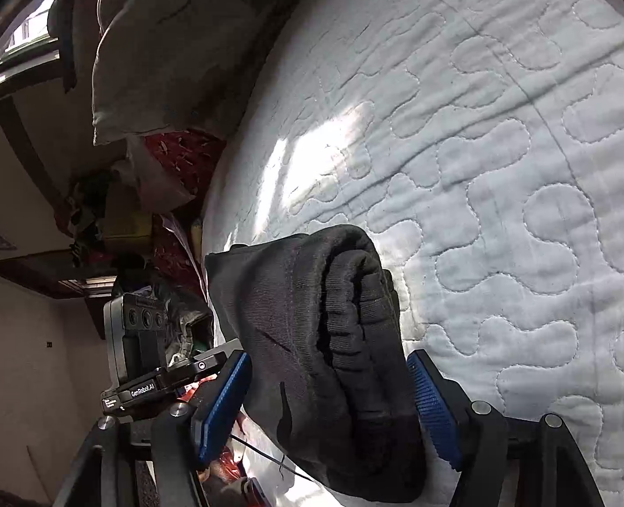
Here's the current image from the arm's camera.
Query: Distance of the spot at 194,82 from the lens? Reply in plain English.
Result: 29.0cm from the camera.
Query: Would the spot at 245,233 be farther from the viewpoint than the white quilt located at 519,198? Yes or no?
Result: Yes.
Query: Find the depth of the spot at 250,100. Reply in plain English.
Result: It's about 32.8cm away.
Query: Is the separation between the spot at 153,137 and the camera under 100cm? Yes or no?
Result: Yes.
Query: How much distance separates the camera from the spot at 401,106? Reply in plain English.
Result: Close to 9.8cm.
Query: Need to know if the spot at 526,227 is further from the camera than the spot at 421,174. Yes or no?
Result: No.
